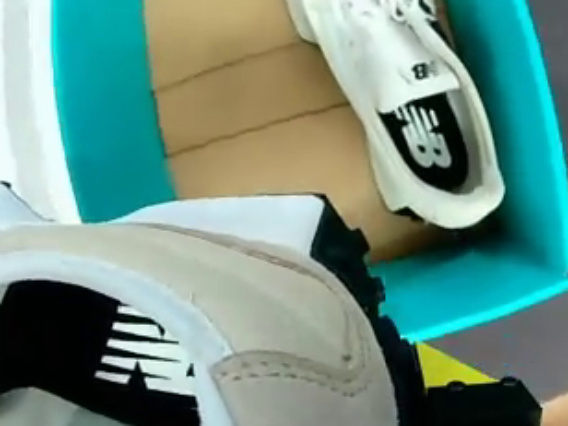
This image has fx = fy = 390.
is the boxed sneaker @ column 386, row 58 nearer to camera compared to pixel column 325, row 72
Yes.
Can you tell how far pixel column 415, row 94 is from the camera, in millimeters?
208 mm.
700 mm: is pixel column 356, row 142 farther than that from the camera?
No.
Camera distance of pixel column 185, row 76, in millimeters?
344 mm.
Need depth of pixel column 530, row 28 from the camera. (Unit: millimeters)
166 mm.
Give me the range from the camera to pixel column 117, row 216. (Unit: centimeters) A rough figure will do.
27 cm.
